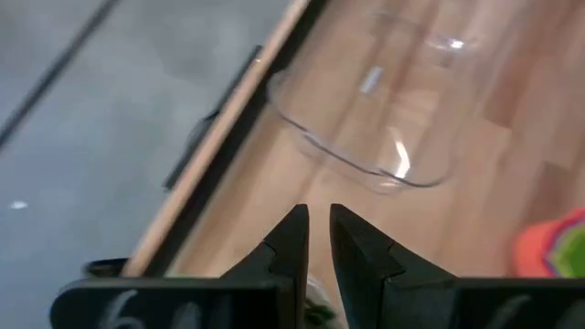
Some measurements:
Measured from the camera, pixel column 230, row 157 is 0.355 m away.
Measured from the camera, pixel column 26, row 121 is 1.358 m away.
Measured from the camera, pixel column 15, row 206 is 1.261 m away.
